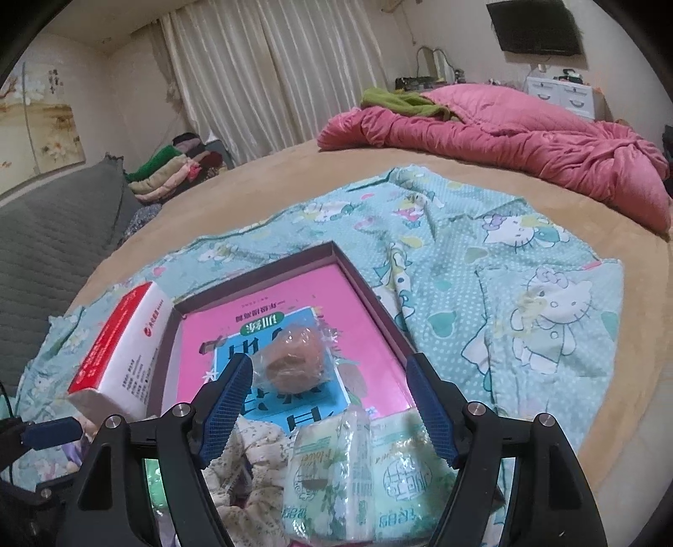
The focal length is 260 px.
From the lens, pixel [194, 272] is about 17 inches away.
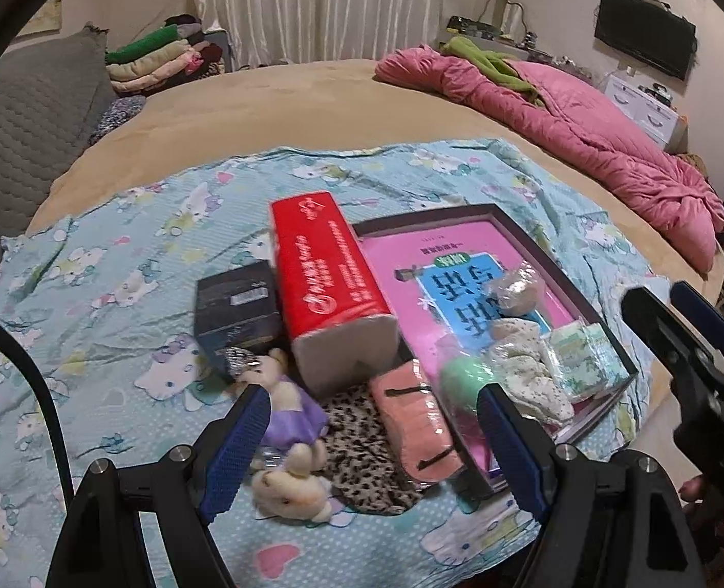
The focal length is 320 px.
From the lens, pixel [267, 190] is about 18 inches away.
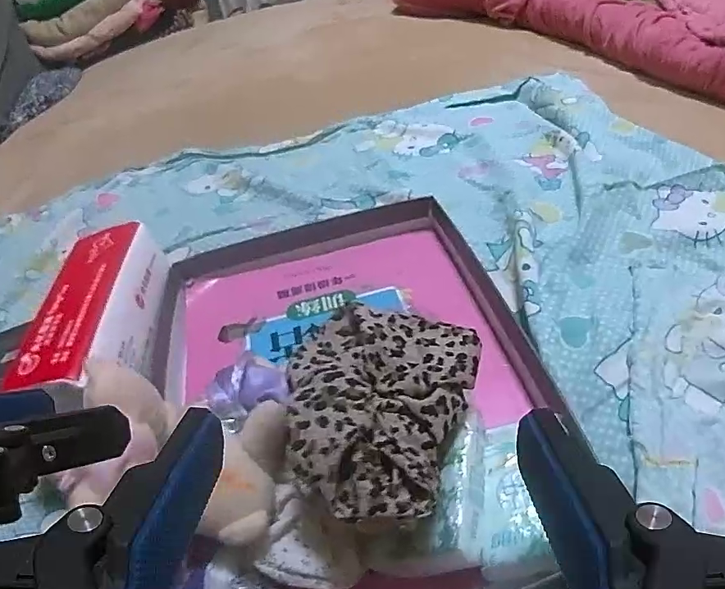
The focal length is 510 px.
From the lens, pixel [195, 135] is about 27 inches away.
